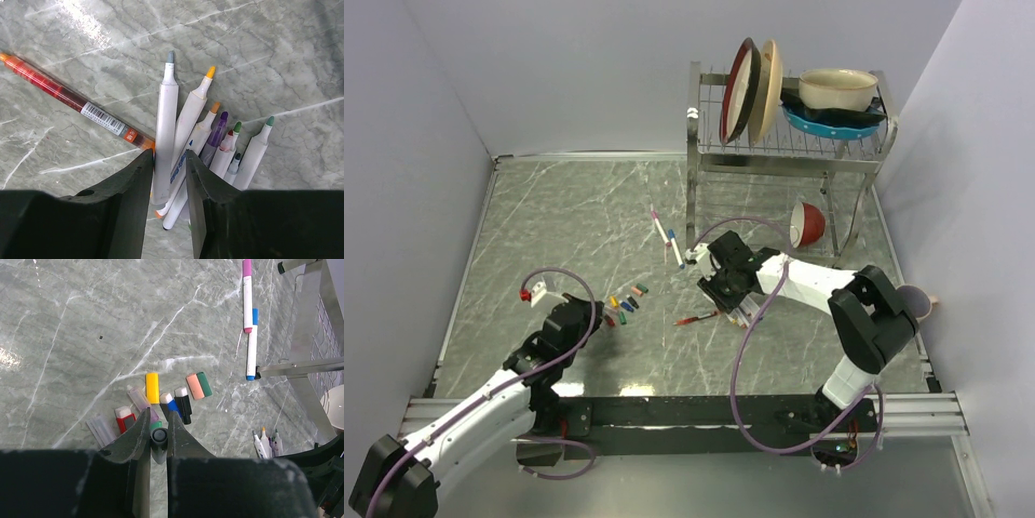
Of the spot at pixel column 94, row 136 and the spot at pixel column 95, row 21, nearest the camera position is the spot at pixel column 95, row 21.
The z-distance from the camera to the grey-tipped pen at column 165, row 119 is fourteen centimetres.
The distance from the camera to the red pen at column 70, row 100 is fourteen centimetres.
